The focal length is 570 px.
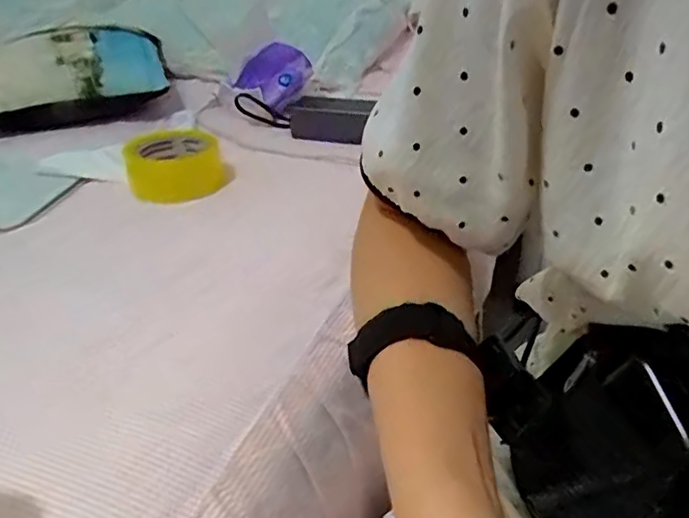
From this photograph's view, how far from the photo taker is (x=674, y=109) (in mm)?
195

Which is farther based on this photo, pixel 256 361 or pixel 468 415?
pixel 256 361

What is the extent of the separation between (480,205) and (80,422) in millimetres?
280

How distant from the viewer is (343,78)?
3.177ft

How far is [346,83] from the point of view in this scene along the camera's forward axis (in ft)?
3.190

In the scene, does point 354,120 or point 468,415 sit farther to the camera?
point 354,120

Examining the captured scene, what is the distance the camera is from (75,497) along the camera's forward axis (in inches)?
12.42

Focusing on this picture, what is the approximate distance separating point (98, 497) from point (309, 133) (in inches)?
22.29

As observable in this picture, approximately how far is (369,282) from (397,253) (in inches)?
0.99

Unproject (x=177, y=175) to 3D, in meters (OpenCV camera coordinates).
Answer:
(-0.204, -0.102, 0.690)

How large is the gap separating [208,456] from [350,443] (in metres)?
0.112

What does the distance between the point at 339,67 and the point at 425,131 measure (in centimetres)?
72.8

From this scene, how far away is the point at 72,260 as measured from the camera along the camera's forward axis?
0.545m

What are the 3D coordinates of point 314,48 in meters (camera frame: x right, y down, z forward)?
(-0.051, -0.361, 0.972)

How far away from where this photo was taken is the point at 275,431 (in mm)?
376

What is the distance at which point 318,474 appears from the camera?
380 millimetres

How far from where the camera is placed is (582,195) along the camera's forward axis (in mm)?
254

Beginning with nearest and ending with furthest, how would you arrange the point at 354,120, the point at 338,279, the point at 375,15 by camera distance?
the point at 338,279 < the point at 354,120 < the point at 375,15

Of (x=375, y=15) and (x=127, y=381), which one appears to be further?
(x=375, y=15)

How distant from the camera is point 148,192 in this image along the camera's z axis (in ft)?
2.263

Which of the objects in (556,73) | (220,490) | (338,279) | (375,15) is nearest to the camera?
(556,73)

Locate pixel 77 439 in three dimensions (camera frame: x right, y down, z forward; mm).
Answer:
(-164, 110, 347)

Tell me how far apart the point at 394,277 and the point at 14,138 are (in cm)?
68.4
